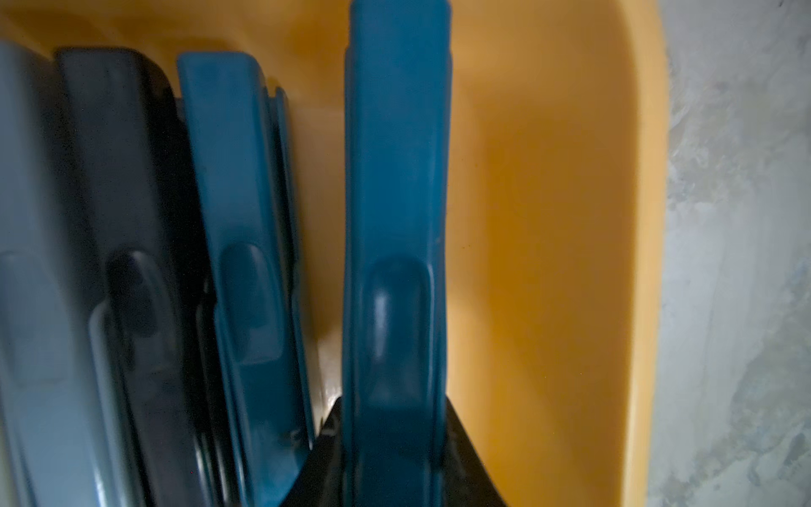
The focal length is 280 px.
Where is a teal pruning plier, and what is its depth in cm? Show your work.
Pixel: (395, 219)
Endpoints: (346, 253), (444, 253)
Apparent span = 444 − 346 = 98 px
Real span ≈ 2.2 cm
Depth = focal length × real span / apparent span = 280 × 2.2 / 98 = 6.3 cm
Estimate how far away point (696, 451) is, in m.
0.167
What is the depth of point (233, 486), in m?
0.091
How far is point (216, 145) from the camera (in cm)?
7.9
